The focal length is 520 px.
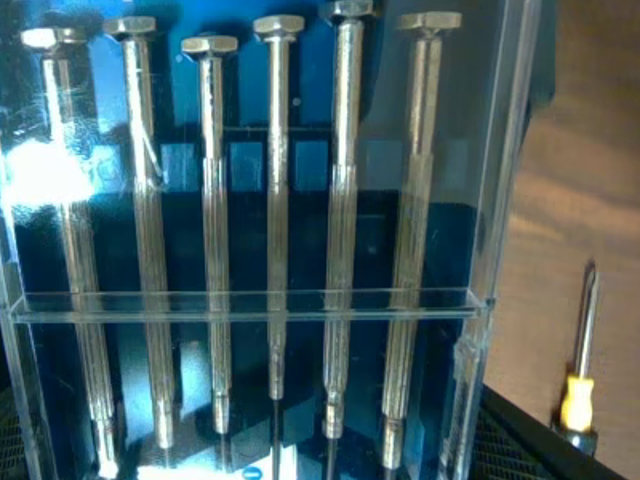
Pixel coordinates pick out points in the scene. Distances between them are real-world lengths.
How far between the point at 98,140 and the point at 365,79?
1.59 inches

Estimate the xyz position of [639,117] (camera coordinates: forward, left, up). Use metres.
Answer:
(0.258, -0.144, 0.056)

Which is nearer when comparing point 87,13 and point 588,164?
point 87,13

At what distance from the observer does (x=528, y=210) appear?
258 millimetres

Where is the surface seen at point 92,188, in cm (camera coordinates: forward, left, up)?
(7.4, 3.4, 0.8)

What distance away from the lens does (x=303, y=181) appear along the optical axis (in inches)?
3.11

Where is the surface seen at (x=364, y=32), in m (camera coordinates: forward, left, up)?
(0.075, -0.006, 0.030)

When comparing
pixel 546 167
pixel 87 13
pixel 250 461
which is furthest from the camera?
pixel 546 167

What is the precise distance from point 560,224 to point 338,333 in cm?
20.6

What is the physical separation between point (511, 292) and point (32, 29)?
0.240 m

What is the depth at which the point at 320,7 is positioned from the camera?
73mm

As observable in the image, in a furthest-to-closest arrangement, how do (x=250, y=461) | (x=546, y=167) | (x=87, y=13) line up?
(x=546, y=167) > (x=250, y=461) > (x=87, y=13)

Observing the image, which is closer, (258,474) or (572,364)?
(258,474)

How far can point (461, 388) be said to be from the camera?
88mm

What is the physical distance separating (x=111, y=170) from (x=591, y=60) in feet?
0.807

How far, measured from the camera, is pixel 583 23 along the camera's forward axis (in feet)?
0.821

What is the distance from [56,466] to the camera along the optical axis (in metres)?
0.079

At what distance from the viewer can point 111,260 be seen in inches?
3.04

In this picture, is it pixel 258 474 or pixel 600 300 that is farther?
pixel 600 300

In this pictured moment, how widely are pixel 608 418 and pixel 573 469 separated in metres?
0.243

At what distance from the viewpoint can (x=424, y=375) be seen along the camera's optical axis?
0.090 meters

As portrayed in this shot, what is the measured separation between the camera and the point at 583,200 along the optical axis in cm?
26.0
